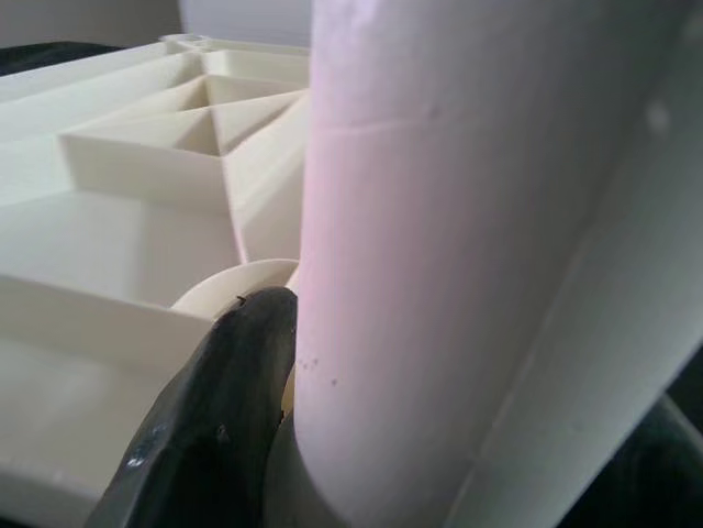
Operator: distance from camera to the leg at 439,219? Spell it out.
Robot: Two inches.
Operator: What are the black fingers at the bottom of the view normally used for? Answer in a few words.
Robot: Gripping and holding objects
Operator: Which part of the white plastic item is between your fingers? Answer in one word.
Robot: Leg
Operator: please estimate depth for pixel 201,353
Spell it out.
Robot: Three inches.
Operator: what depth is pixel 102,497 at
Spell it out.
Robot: Two inches.
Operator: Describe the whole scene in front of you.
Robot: A thick white plastic leg fills much of the view, with your black gripper fingers at its sides. Behind it is a white plastic panel divided by raised ribs into several compartments, which looks like the underside of a piece of furniture. A plain greyish background shows at the top.
